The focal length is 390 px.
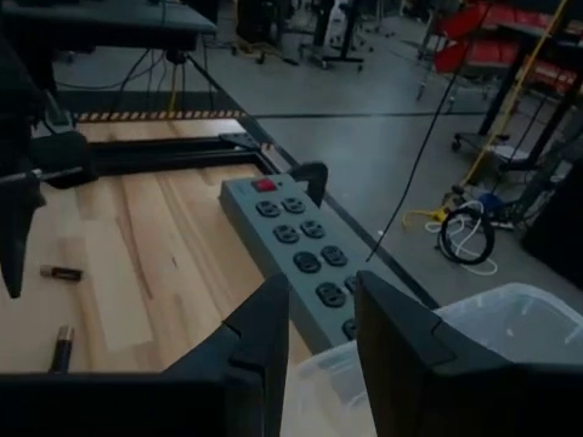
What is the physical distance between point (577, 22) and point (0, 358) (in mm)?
2968

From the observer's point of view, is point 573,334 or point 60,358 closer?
point 573,334

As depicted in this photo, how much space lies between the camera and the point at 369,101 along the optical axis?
3793 millimetres

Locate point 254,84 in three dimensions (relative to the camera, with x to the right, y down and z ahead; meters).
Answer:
(-0.338, -1.215, 3.559)

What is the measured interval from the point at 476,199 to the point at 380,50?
142.28 inches

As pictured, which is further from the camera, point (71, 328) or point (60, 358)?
point (71, 328)

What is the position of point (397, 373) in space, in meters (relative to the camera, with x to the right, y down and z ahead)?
(0.019, 0.028, 0.072)

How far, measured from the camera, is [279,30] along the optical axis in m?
4.35

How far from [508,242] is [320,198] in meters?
1.98

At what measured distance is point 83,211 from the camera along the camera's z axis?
50.0cm

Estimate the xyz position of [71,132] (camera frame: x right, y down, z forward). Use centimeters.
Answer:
(-15.9, -6.2, 27.7)

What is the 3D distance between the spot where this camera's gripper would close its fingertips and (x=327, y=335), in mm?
283

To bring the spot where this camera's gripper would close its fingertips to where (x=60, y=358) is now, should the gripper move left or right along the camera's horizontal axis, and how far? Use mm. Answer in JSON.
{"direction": "left", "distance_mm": 207}

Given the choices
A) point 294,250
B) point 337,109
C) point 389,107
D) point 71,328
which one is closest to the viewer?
point 71,328

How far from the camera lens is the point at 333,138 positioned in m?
2.93

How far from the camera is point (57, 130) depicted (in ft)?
1.95

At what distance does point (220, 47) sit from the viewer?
4308 mm

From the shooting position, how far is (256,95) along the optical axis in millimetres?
3367

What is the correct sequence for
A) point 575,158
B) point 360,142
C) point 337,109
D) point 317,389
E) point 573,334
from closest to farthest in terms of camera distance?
point 317,389 < point 573,334 < point 575,158 < point 360,142 < point 337,109

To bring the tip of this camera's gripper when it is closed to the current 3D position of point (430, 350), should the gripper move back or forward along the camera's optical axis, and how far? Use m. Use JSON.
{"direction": "back", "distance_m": 0.046}

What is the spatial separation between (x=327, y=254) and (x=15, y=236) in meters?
0.31

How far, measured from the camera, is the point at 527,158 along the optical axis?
9.075 ft

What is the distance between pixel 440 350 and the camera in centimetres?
6.3

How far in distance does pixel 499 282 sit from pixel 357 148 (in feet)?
4.40

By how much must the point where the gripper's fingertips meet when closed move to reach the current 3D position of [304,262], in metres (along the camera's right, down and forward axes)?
(0.008, 0.031, 0.340)

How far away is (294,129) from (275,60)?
178.1 cm
